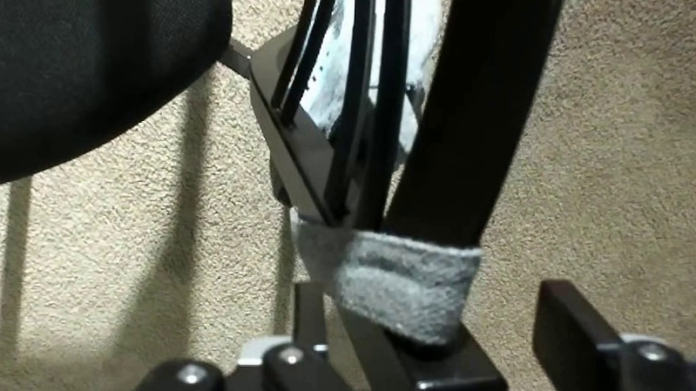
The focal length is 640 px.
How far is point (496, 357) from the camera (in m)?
1.240
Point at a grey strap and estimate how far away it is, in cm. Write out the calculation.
Position in the image: (396, 279)
Endpoints: (368, 319), (386, 235)
Apparent size = √((386 - 368)² + (319 - 235)²) = 86 px
Actual size ≈ 2.4 cm
Distance from the camera = focal length × actual size / apparent size = 640 × 2.4 / 86 = 17.9 cm
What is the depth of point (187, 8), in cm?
52.4
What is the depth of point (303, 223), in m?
0.251
